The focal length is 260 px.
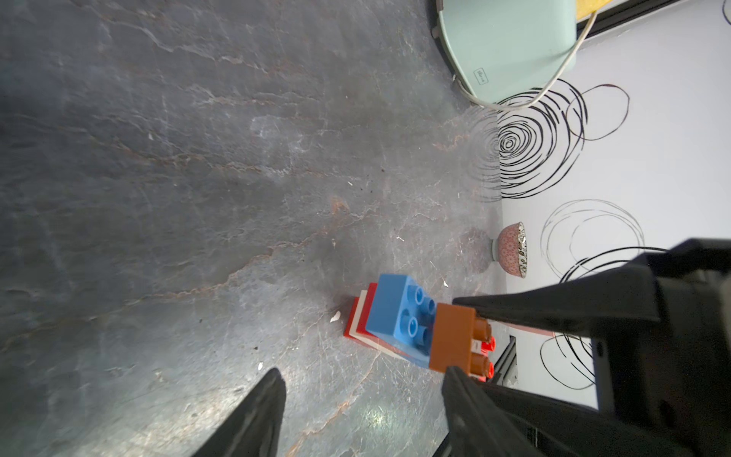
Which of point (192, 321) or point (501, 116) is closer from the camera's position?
point (192, 321)

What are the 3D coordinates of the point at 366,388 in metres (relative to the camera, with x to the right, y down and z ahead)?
(0.004, 0.129, 0.223)

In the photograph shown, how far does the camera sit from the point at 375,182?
0.25m

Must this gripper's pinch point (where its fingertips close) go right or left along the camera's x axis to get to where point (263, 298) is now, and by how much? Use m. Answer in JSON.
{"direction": "left", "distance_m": 0.060}

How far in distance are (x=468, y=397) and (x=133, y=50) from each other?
0.19 metres

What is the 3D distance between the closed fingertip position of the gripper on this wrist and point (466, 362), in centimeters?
5.7

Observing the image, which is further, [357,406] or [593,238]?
[593,238]

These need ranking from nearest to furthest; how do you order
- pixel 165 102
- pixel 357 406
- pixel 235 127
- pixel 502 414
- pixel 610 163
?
1. pixel 502 414
2. pixel 165 102
3. pixel 235 127
4. pixel 357 406
5. pixel 610 163

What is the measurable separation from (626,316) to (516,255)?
0.48 m

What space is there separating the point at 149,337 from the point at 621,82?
0.93m

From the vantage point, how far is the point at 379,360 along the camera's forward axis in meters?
0.24

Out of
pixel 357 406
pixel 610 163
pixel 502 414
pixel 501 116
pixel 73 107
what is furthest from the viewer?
pixel 501 116

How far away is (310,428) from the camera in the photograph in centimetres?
17.6

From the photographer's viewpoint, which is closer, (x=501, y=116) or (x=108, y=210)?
(x=108, y=210)

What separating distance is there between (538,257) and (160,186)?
0.81 meters

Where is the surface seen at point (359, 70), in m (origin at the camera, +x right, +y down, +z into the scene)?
(-0.002, -0.143, 0.242)

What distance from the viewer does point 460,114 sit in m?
0.47

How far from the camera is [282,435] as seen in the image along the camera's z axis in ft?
0.52

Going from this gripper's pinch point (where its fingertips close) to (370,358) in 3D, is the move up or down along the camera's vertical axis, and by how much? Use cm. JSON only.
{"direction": "down", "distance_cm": 5.6}

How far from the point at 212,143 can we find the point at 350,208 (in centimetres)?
11.2

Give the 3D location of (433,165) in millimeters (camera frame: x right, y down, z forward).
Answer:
(100, -87, 361)

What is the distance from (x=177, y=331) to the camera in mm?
121

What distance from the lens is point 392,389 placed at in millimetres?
253

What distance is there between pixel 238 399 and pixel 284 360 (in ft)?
0.10

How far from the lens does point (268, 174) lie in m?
0.16

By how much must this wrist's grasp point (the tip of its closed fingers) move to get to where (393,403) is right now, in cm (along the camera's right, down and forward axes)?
(3.1, 10.9, 15.7)

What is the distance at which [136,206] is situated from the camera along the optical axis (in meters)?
0.11
